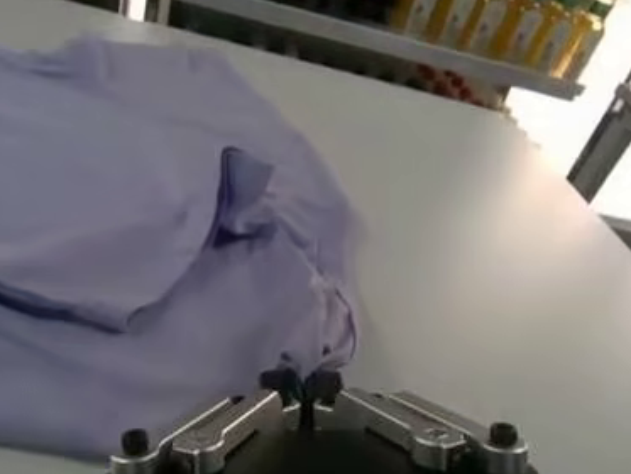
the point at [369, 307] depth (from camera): 311 mm
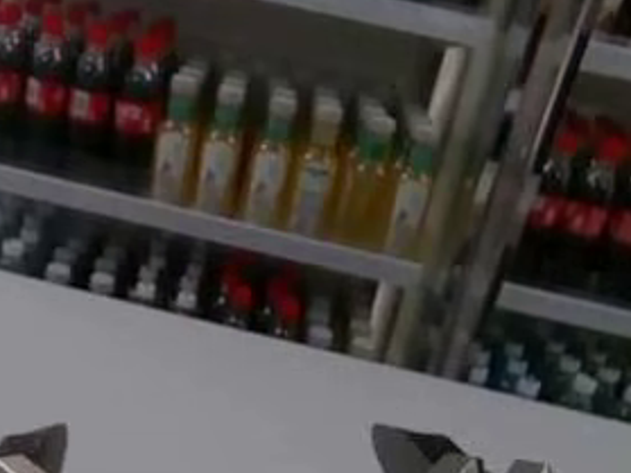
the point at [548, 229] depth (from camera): 1181 mm
